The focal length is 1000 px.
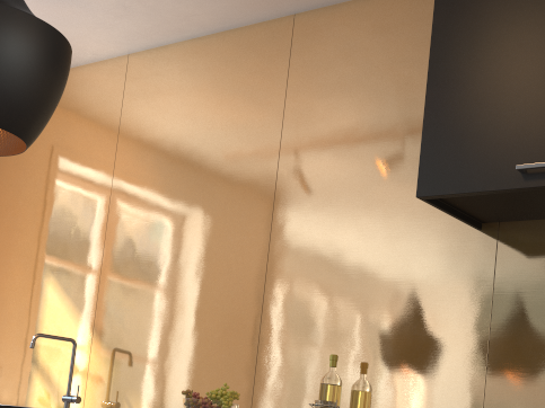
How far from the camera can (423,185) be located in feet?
11.3

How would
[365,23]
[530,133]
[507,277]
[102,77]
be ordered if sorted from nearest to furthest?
[530,133], [507,277], [365,23], [102,77]

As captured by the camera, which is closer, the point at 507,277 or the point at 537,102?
the point at 537,102

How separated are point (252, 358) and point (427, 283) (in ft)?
2.90

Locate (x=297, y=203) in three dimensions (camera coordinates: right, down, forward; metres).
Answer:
(0.11, 0.00, 4.38)

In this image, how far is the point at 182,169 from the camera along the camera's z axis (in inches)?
192

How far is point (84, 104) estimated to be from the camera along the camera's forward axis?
5458 mm

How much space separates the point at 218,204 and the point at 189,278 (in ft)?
1.22

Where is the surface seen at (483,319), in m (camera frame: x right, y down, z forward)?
(0.78, 0.43, 3.70)

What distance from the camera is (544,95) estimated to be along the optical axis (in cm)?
327

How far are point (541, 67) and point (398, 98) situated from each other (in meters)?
0.95

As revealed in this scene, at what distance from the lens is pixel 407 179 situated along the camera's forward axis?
13.3 ft

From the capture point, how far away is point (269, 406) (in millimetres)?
4186

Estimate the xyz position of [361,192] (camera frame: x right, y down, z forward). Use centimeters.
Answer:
(37, -4, 419)

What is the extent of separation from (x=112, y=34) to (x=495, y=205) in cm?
236

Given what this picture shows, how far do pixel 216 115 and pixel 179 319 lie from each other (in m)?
0.99

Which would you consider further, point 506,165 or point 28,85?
point 506,165

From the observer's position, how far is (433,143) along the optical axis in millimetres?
3475

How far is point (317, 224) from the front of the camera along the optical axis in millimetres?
4284

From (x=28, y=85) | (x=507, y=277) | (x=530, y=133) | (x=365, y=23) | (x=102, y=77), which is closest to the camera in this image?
(x=28, y=85)

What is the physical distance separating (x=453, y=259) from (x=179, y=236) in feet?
4.77

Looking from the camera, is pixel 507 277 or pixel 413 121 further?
pixel 413 121

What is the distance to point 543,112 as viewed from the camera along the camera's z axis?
3.26 m
